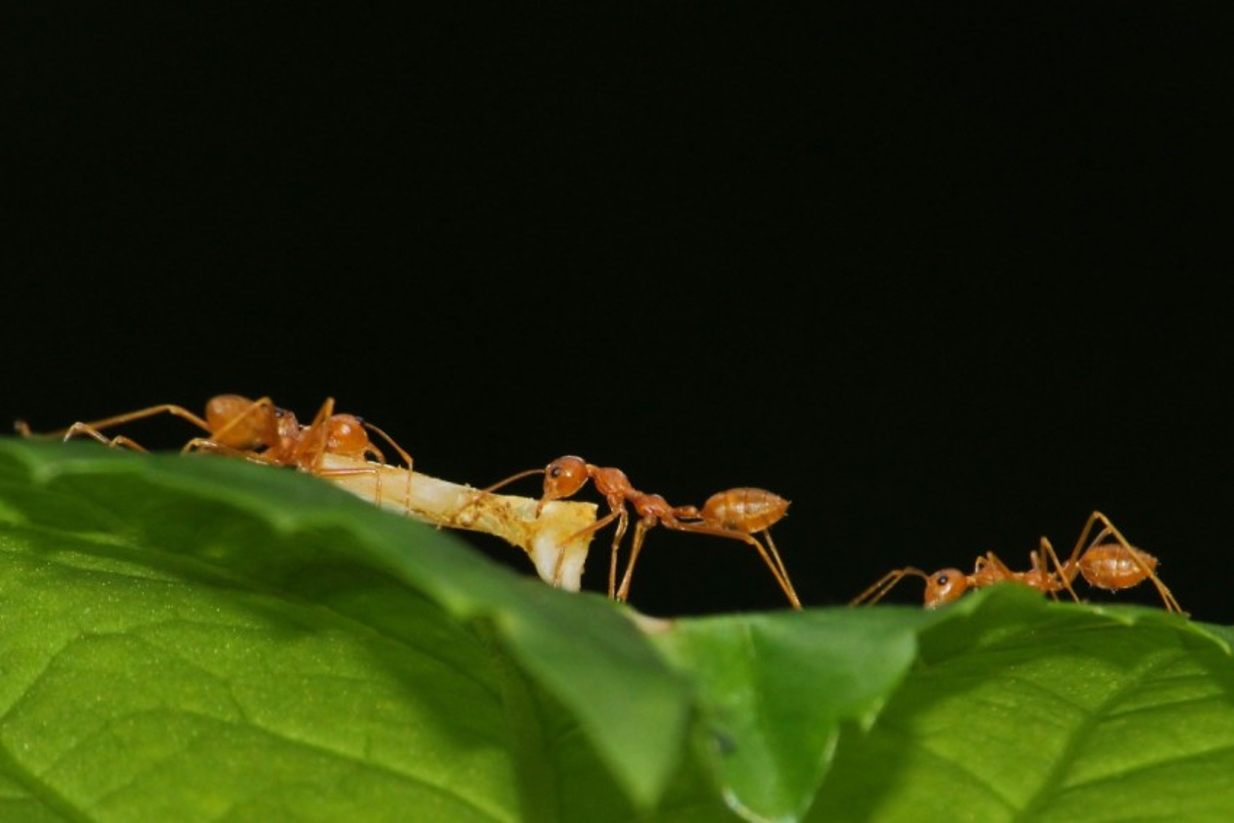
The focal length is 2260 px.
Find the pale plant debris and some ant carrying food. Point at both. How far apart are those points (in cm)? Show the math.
Pale plant debris: pixel (476, 514), depth ≈ 7.2 cm
Ant carrying food: pixel (253, 433), depth ≈ 7.6 cm
Difference in the image plane ≈ 0.8 cm
Depth difference = 7.6 − 7.2 = 0.4 cm
Straight-line distance = √(difference in the image plane² + depth difference²) = √(0.8² + 0.4²) = 0.9 cm
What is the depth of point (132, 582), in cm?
5.4
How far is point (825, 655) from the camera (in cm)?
4.5
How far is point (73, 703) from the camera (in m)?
0.053
